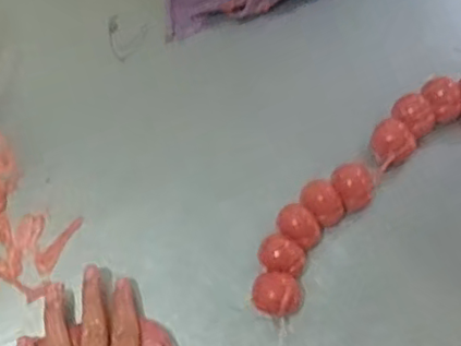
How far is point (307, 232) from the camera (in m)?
0.539
